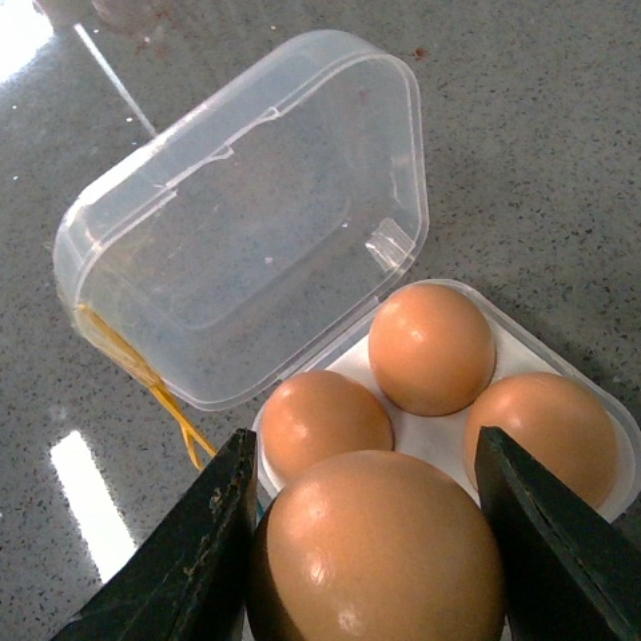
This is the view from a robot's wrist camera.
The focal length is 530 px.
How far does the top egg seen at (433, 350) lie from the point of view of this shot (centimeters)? 16.7 centimetres.
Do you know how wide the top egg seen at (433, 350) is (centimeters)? 4.1 centimetres.
